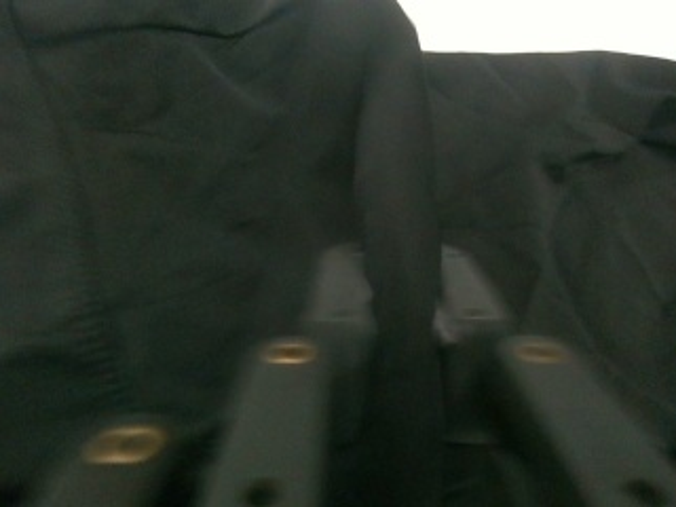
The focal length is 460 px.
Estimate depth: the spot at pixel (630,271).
about 0.198m

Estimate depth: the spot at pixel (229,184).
about 0.166m

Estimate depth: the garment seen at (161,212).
about 0.155m

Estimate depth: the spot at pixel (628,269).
about 0.198m

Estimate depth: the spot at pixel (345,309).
about 0.082m

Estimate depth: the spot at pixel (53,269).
about 0.132m

